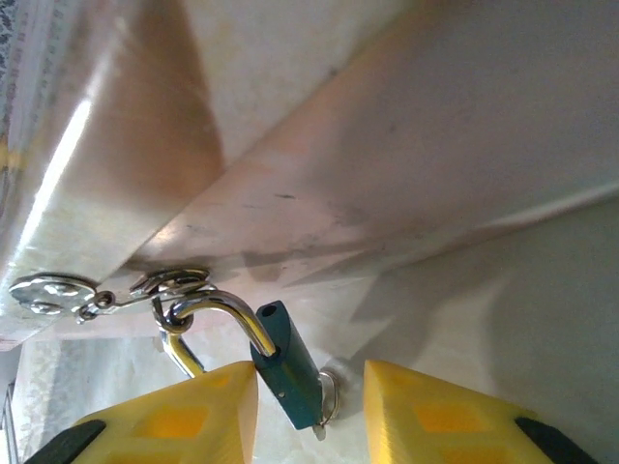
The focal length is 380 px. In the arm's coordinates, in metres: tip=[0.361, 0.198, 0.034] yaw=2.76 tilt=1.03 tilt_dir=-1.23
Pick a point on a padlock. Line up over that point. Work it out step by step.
Padlock: pixel (290, 372)
Where the gripper would land: (312, 379)
Offset right in the picture ~ -0.001 m
Offset up in the picture ~ 0.002 m
Picture right, in the arm's axes = (cos(yaw), sin(yaw)) = (cos(2.76), sin(2.76)) = (-0.928, 0.372)
Picture up, in the arm's axes = (-sin(yaw), cos(yaw)) = (-0.372, -0.928)
Move = offset right * picture right + offset up * picture up = -0.001 * (-0.928, 0.372) + 0.002 * (-0.372, -0.928) = (0.000, -0.002) m
Goal = tip + move = (0.361, 0.198) + (0.000, -0.002) = (0.361, 0.196) m
Distance to move = sqrt(0.000**2 + (-0.002)**2) = 0.002 m
Lined up already (within 0.02 m)? 0.002 < 0.02, so yes
